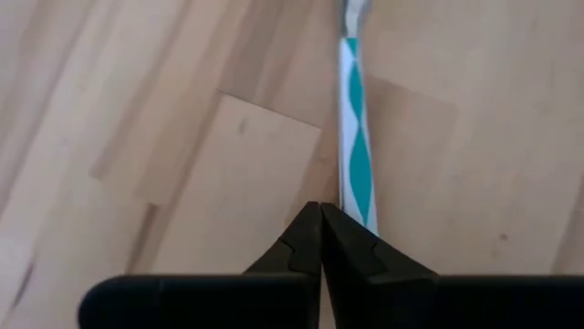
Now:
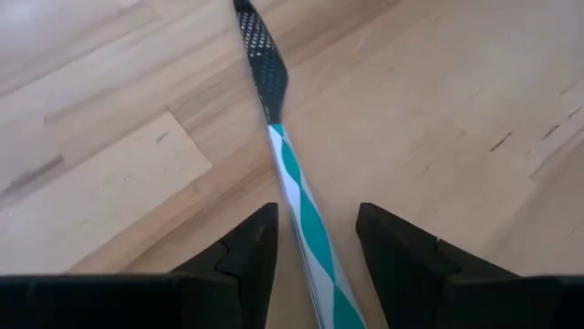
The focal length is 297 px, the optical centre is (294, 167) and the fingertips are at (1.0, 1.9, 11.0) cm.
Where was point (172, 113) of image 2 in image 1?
[232, 95]
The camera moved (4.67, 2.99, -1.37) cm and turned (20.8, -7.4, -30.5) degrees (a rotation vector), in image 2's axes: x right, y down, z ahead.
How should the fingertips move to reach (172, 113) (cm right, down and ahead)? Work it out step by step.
In image 1: (232, 95)
Lens distortion: small
With the camera's turn undone = (232, 95) rotated by (-20.8, 7.4, 30.5) degrees = (287, 189)
Shift in x = 287 - 172 = 115 px
Pixels from centre = 287 - 294 = -7 px
Depth = (focal length * move right - pixels from centre * move ahead) / shift = (297 * 4.67 - (-7) * (-1.37)) / 115 = (1386.99 - 9.59) / 115 = 1377.4 / 115 = 12.0 cm
Right of the camera = (x - centre x) * depth / focal length = (172 - 294) * 12.0 / 297 = -4.9 cm
Down from the camera = (y - centre y) * depth / focal length = (113 - 167) * 12.0 / 297 = -2.2 cm
Offset = (right, down, depth) - fingertips = (-4.9, -2.2, 12.0) - (1.0, 1.9, 11.0) = (-5.9, -4.1, 1.0) cm
Would the fingertips close on that exact spot? no
